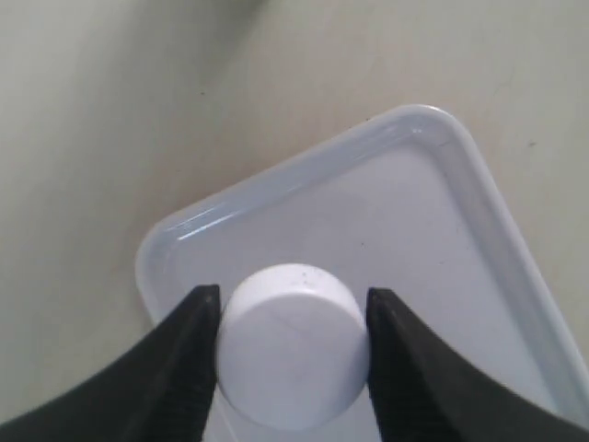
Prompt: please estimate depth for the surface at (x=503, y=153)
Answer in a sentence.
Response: The camera is separated from the surface at (x=503, y=153) by 9.7 in.

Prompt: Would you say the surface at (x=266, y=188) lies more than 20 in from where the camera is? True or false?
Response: False

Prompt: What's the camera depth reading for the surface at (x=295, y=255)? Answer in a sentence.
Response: The surface at (x=295, y=255) sits 10.1 in from the camera.

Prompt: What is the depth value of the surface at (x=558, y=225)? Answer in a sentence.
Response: In this image, the depth of the surface at (x=558, y=225) is roughly 9.6 in.

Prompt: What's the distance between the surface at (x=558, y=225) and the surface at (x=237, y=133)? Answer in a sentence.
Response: A string stretched from the surface at (x=558, y=225) to the surface at (x=237, y=133) would measure 7.1 in.

